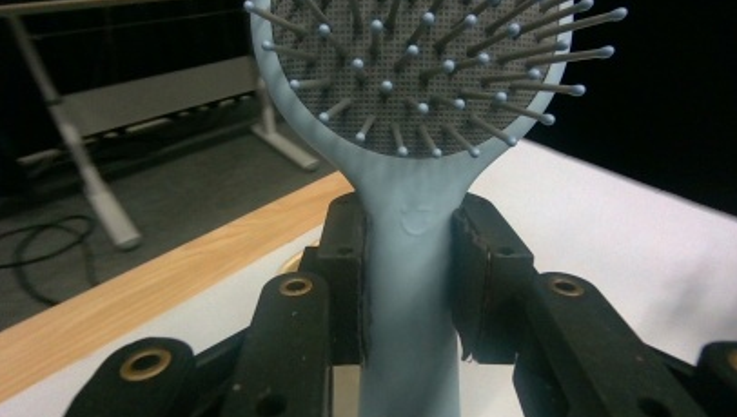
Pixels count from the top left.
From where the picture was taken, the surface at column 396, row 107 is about 8 cm away.
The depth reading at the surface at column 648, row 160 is 81 cm.
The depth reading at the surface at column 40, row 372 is 32 cm.
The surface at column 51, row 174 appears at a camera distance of 168 cm.
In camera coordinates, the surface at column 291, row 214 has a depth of 48 cm.
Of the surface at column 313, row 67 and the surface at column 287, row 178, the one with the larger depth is the surface at column 287, row 178.
